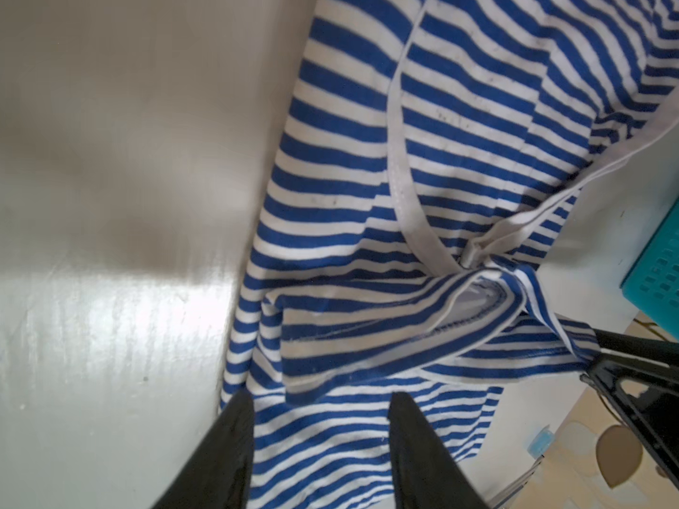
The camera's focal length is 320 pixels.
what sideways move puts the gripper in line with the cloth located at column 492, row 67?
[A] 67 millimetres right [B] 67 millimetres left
A
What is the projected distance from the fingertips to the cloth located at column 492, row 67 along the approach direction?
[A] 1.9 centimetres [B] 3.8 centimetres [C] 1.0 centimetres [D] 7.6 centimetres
D
